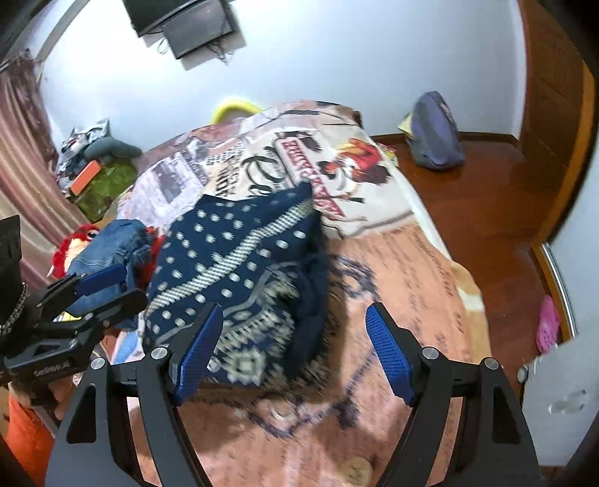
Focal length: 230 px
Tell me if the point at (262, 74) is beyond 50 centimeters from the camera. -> yes
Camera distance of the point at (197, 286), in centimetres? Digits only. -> 21.8
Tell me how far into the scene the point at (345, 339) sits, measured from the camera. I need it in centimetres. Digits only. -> 23.5
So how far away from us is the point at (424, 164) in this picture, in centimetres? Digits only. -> 107.6
